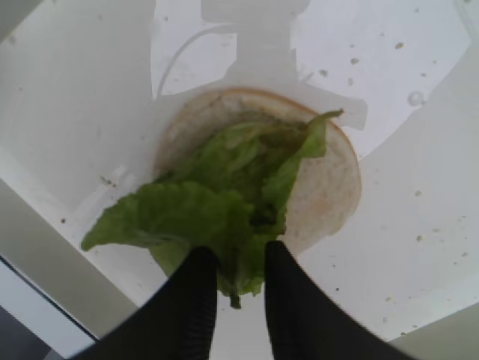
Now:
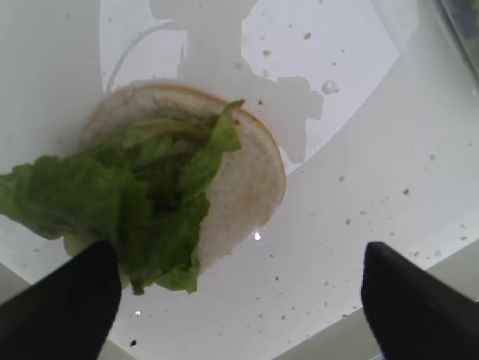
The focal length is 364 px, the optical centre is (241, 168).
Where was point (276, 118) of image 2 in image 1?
[356, 127]
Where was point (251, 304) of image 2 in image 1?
hidden
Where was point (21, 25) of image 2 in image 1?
[121, 25]
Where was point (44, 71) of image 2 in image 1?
[137, 70]
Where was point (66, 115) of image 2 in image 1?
[152, 113]
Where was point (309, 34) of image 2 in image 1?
[401, 43]
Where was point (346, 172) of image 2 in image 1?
[423, 186]
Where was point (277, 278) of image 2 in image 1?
[337, 289]
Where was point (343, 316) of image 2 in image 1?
[402, 333]
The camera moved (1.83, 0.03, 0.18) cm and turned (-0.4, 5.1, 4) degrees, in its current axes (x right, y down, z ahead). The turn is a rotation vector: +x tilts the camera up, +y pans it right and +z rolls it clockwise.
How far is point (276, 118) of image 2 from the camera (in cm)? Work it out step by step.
In image 1: (356, 127)
Lens distortion: small
Without the rotation = (356, 127) rotated by (0.4, -5.1, -4) degrees = (318, 119)
Disparity in x = 318 - 276 = 42 px
Pixels from centre = 318 - 241 = 77 px
Depth = (focal length * move right - pixels from centre * move ahead) / disparity = (364 * 1.83 - 77 * 0.18) / 42 = (666.12 - 13.86) / 42 = 652.26 / 42 = 15.5 cm
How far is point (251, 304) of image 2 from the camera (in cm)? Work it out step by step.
In image 1: hidden, so can't triangulate
Depth: about 20.2 cm
